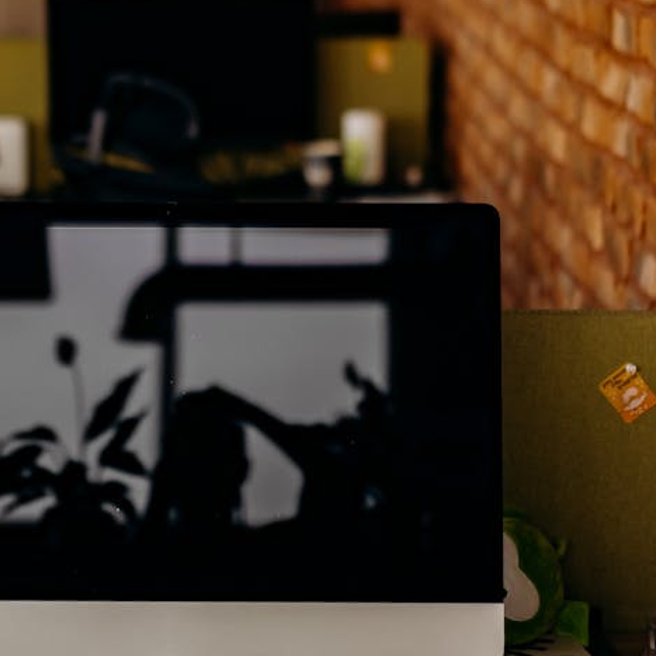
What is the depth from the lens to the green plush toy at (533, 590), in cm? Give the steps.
Edge pixels: (520, 517), (522, 648)
Physical size across the line of sight ≈ 13.2 cm
Size in pixels = √((522 - 520)² + (648 - 517)²) = 131 px
Focal length ≈ 1800 px
Depth = focal length · physical size / size in pixels = 1800 · 13.2 / 131 = 181.4 cm
